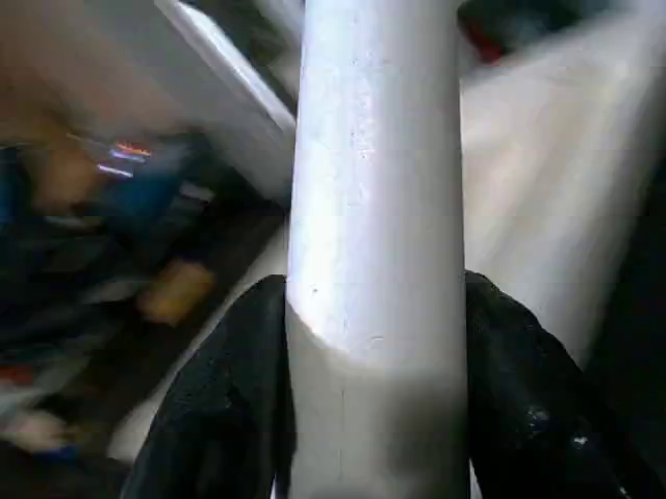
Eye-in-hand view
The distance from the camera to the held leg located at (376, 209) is 78 mm.
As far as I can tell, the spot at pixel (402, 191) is 79 mm from the camera.
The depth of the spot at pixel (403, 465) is 69 mm.
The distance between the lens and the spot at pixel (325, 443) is 71 mm.
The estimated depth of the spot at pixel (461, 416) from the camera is 74 mm.
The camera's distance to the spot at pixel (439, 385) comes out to 74 mm.
